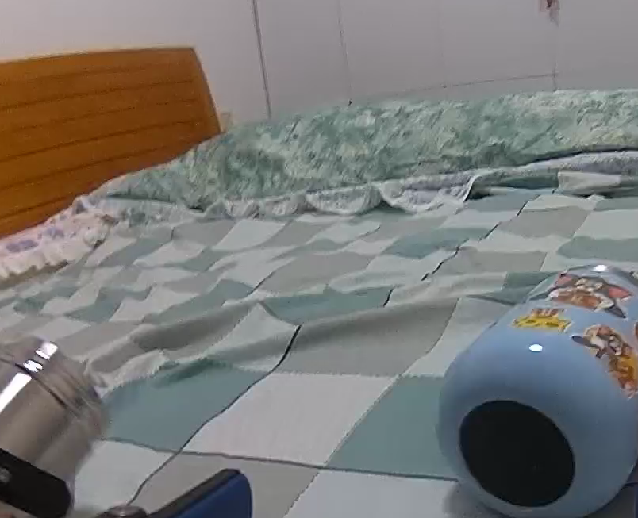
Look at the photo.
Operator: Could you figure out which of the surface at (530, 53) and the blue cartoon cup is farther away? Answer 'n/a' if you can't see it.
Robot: the surface at (530, 53)
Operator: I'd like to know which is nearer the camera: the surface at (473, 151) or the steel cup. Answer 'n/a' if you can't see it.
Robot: the steel cup
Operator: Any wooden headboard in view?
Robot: yes
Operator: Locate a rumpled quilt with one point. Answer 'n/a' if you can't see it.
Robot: (524, 137)
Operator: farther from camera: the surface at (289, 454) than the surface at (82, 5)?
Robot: no
